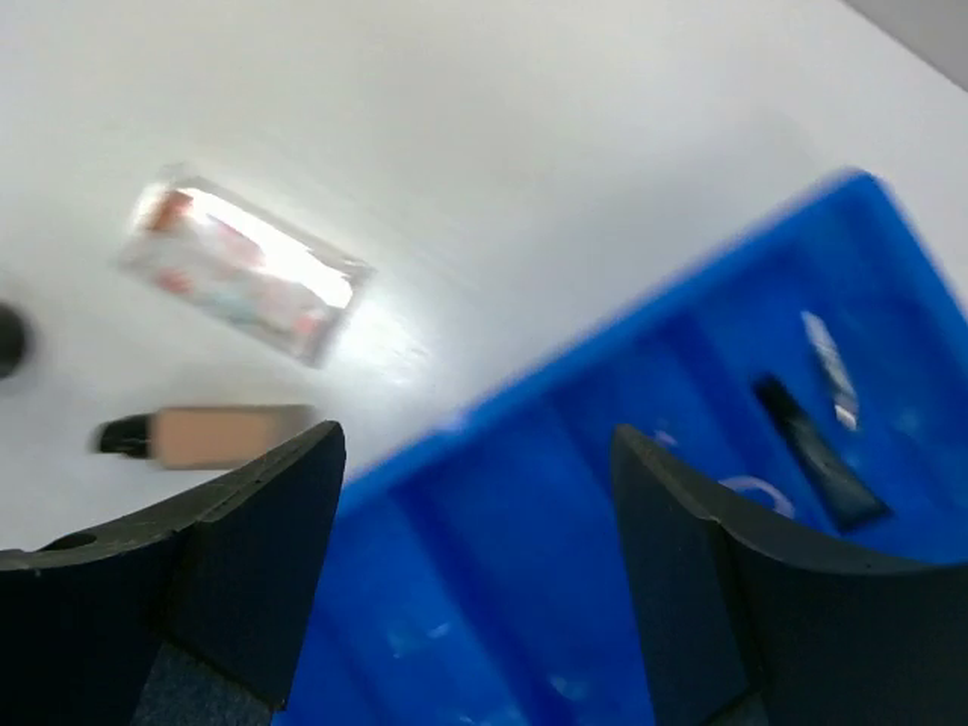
the dark stick at (809, 439) distance from fingertips - 0.239 m
the silvery stick at (829, 351) distance from fingertips - 0.255 m
